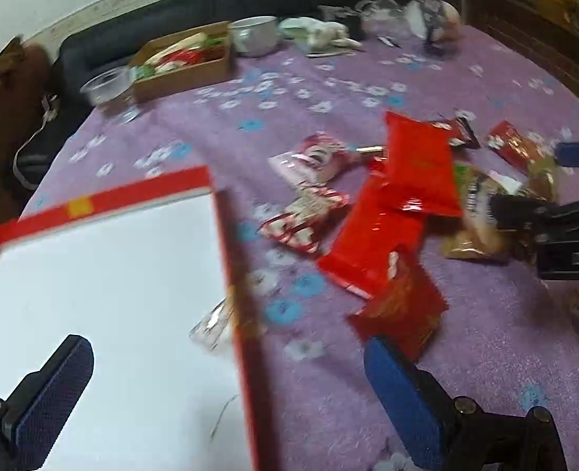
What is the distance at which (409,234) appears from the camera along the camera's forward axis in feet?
0.682

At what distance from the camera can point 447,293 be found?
0.626 feet

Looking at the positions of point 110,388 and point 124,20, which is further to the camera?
point 124,20

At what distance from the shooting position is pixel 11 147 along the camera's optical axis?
0.962m

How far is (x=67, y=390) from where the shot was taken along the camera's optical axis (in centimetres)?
7.3

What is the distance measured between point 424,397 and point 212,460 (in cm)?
11.7

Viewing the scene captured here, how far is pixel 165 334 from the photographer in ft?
0.599

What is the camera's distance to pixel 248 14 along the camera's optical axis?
1207 millimetres

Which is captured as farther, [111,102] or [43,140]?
[43,140]

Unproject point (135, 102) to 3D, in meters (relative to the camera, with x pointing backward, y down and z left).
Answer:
(-0.425, -0.208, 0.228)

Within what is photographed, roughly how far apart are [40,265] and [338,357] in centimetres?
25.7

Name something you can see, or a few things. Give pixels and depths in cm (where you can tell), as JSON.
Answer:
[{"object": "plastic cup", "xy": [105, 86], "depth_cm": 36.5}, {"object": "small clear wrapper", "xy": [214, 323]}, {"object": "red box", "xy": [139, 192], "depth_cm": 25.3}, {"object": "white bowl", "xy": [254, 33], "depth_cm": 47.6}]

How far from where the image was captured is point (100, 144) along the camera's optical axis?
1.194 feet

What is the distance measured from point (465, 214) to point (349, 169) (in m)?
0.112

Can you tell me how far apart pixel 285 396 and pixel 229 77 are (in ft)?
1.486

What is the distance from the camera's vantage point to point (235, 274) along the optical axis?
217mm

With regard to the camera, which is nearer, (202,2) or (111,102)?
(111,102)

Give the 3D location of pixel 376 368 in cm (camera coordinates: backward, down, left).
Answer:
(-10.4, 4.6, -3.2)
